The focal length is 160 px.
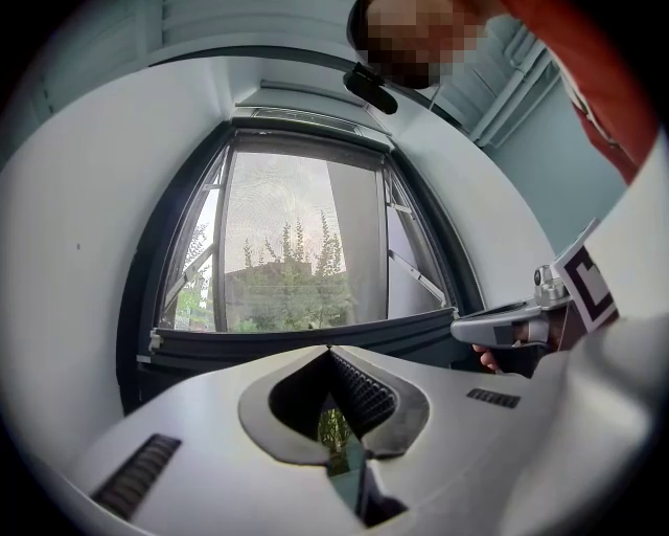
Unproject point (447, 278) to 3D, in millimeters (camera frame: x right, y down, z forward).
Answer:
(323, 34, 389)

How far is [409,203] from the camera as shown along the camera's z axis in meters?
0.532

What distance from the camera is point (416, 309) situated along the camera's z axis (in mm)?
615

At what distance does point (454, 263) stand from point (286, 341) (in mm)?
486

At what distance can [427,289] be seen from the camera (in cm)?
49.4

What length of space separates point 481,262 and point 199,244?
2.688ft

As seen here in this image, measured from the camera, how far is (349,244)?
0.666 m

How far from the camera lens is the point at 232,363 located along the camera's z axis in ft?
0.621

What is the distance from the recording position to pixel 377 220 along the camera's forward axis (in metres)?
0.713

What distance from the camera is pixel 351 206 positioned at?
672 millimetres

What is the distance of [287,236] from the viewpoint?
58.6 centimetres

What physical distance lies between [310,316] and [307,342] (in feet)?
1.204

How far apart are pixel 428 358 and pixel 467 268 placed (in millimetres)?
286

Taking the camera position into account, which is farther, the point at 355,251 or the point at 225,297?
the point at 355,251

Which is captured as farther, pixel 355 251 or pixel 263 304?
pixel 355 251

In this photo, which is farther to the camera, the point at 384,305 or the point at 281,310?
the point at 384,305

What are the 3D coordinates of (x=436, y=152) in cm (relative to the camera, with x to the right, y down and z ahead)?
(38.8, -43.0, 45.5)

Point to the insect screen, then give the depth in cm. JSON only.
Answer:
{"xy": [304, 210], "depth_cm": 60.6}
